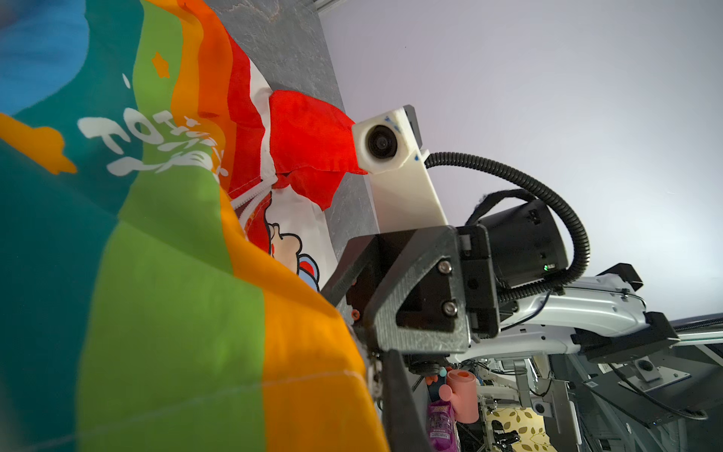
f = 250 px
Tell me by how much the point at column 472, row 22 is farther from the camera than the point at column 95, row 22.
18.7 inches

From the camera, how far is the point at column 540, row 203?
7.7 inches

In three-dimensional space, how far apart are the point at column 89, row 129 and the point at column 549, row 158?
31.6 inches

